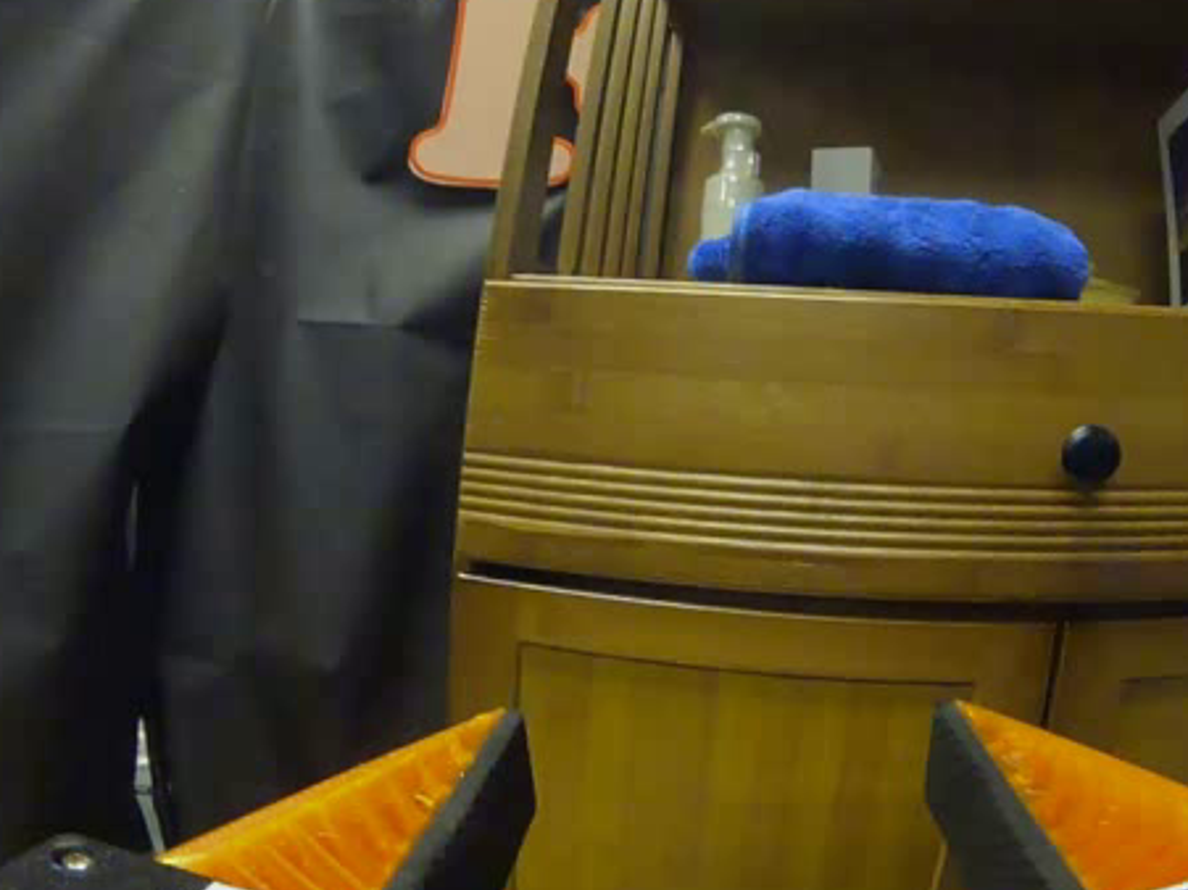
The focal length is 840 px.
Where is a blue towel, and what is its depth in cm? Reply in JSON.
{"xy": [865, 243], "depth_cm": 37.9}
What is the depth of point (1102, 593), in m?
0.305
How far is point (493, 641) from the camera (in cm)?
34.4
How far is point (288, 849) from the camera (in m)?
0.083
